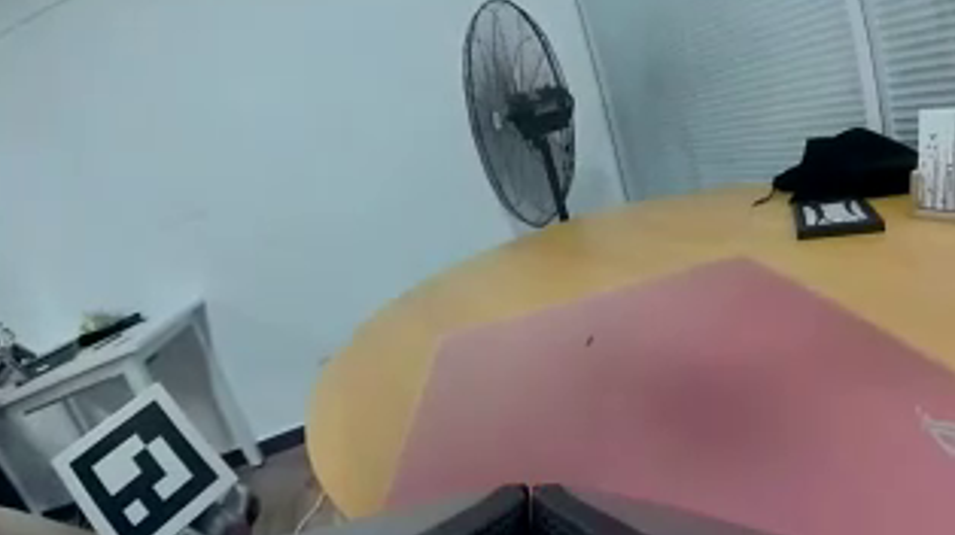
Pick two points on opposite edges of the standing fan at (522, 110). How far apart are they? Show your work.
Physical size ≈ 35.9 cm
Endpoints: (469, 124), (572, 98)
Apparent size = √((572 − 469)² + (124 − 98)²) = 106 px
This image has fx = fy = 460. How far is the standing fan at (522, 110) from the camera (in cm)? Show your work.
Distance = focal length × physical size / apparent size = 460 × 35.9 / 106 = 155.8 cm
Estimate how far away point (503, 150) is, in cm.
153.2
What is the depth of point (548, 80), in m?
1.47
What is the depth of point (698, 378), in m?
0.34
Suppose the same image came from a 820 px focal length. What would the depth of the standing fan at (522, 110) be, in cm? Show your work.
Distance = focal length × physical size / apparent size = 820 × 35.9 / 106 = 277.7 cm
